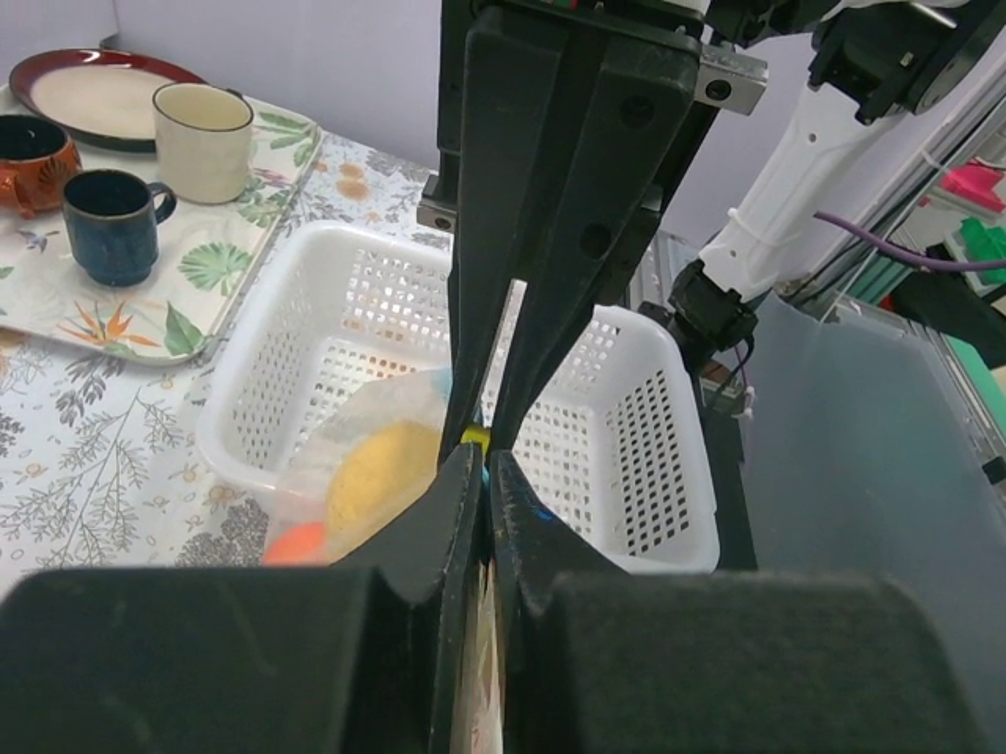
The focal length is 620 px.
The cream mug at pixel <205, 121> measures 0.085 metres across.
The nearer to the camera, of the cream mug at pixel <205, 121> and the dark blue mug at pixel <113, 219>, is the dark blue mug.
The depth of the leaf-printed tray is 0.519 metres.
